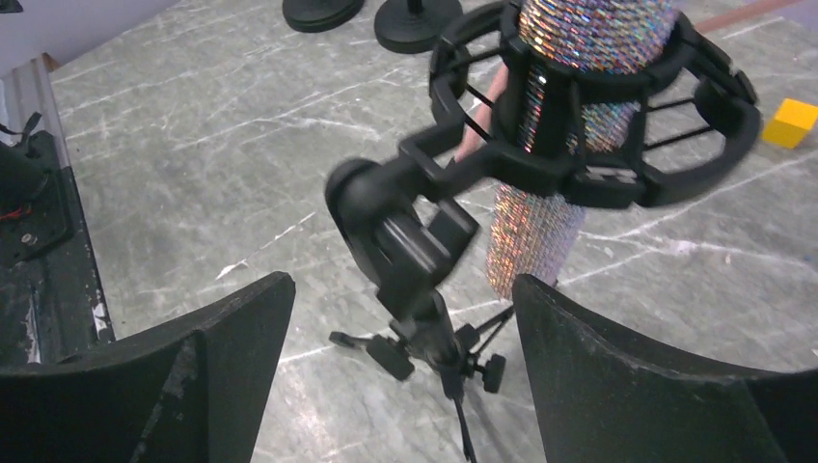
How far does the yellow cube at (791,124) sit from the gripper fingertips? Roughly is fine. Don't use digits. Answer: Three hundred seventy millimetres.
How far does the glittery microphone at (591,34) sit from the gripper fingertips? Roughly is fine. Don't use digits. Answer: Ninety-five millimetres.
